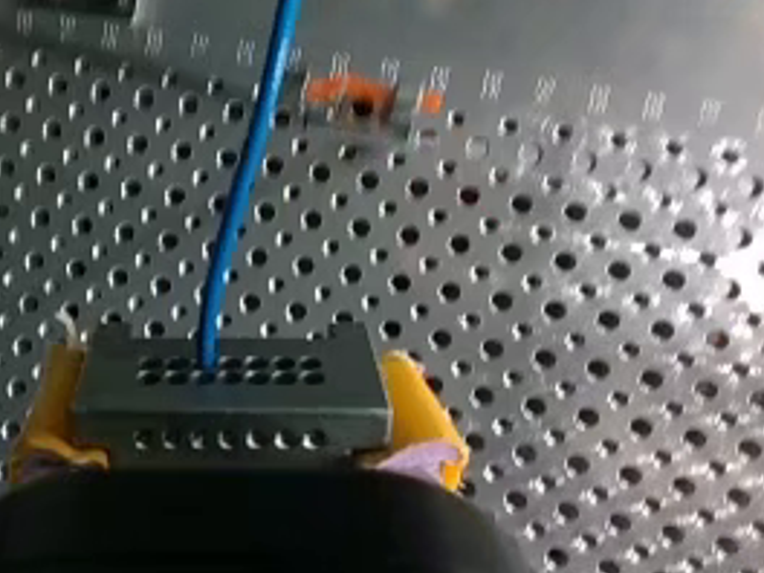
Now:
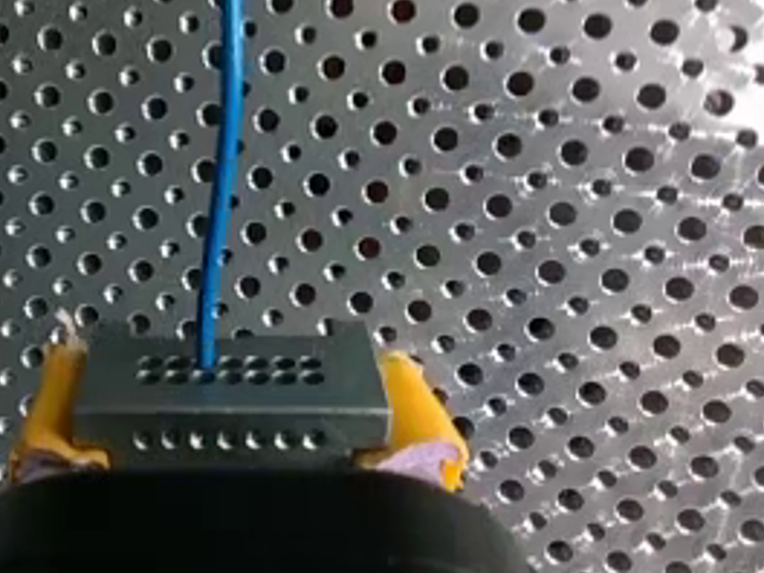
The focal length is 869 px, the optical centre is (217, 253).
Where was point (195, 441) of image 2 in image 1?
moved
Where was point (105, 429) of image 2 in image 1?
on the gripper
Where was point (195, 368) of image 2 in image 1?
on the gripper
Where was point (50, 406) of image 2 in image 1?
on the gripper
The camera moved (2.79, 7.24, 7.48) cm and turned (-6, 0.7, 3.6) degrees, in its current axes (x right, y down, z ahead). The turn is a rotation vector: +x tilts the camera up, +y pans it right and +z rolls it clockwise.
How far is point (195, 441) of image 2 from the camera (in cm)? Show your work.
Same point in image 1: it moved, so can't triangulate
Estimated depth ≈ 11.0 cm
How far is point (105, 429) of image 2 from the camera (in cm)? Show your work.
Same point in image 1: it moves with the camera, so can't triangulate
Estimated depth ≈ 11.1 cm
